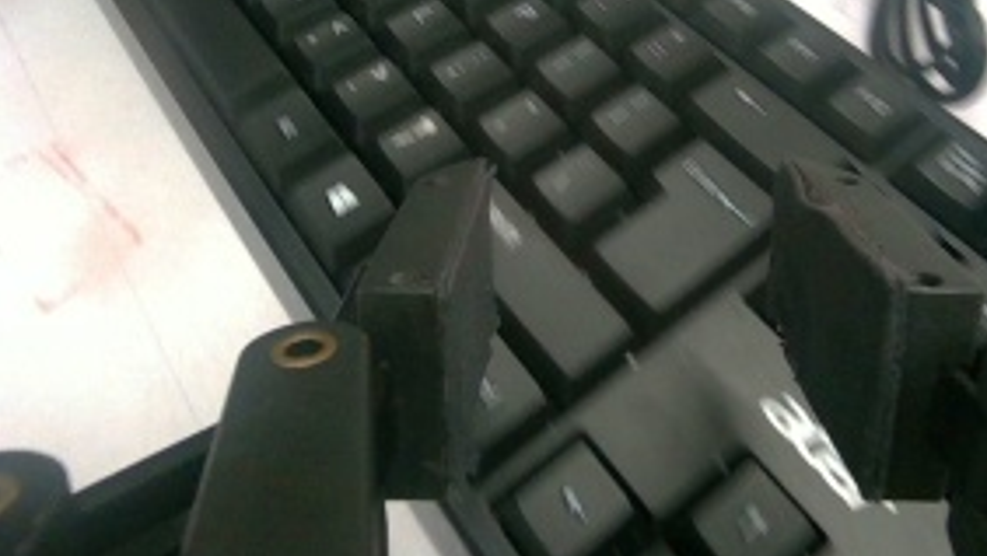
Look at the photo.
What's the actual width across the Enter key? No need to be exact. Spell it out.
Answer: Two centimetres.
What's the z-distance of the Acer logo from the camera? No need to be exact. Spell it out.
Answer: Thirteen centimetres.
